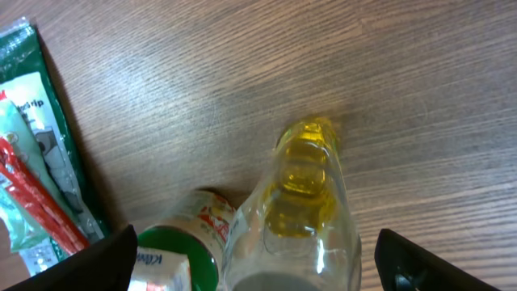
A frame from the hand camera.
Which side of the green packet at [26, 84] would you tap to send it away from the middle of the picture, right or left?

right

Spin the picture a full turn in its own plane. Which side of the green-lidded jar at [189, 234] is the green packet at [26, 84] on then, left or right?

left

If each object's y is its pixel distance from the top edge of the image, which is nearer zero, the green packet at [26, 84] or the green-lidded jar at [189, 234]?

the green packet

